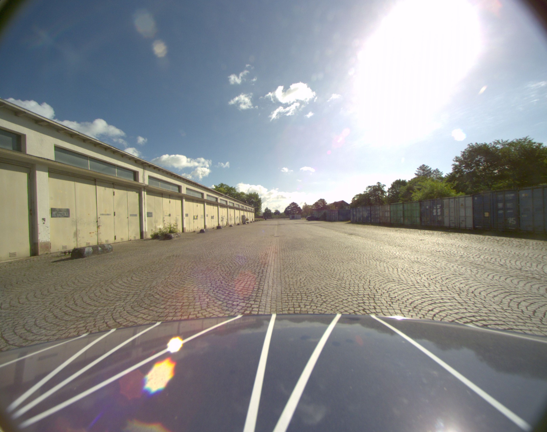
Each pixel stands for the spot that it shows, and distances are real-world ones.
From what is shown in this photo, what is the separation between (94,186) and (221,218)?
22.7m

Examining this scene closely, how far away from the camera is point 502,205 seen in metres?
12.1

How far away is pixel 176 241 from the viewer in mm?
13147

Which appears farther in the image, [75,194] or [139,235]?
[139,235]

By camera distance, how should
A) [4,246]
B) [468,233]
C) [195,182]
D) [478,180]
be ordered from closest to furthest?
1. [4,246]
2. [468,233]
3. [195,182]
4. [478,180]

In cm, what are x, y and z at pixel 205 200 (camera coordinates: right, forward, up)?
(-913, 2522, 229)

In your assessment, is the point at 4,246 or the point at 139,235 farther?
the point at 139,235

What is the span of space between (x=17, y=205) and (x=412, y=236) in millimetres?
20314

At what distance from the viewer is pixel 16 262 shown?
282 inches

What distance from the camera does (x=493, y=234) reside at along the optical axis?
12347 mm

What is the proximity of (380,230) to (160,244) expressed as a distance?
18816 millimetres

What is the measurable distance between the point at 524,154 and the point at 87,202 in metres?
48.5

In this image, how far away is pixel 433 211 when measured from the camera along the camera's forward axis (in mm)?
17318

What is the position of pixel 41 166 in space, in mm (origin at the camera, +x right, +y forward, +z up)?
(-9540, 7877, 2106)

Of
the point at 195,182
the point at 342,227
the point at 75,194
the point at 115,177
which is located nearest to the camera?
the point at 75,194

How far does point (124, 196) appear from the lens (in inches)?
485

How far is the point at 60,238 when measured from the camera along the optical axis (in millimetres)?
8649

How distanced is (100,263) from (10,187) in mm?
4356

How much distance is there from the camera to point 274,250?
1007 centimetres

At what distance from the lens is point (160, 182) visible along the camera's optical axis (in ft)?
53.2

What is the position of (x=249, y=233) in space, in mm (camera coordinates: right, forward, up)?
(-2525, 19280, -1532)

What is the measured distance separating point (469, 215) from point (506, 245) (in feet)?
22.0
